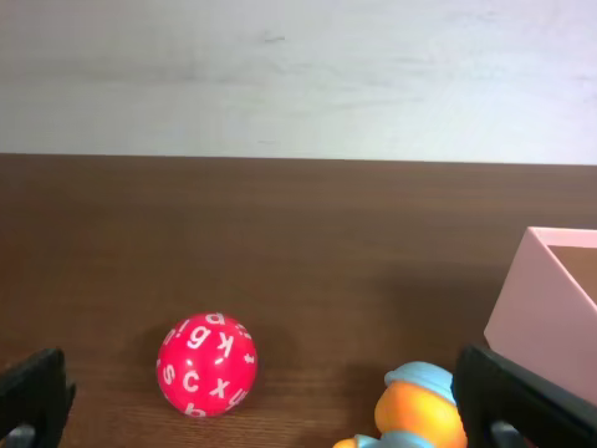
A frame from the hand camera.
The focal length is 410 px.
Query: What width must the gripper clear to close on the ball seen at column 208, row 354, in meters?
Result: 0.061 meters.
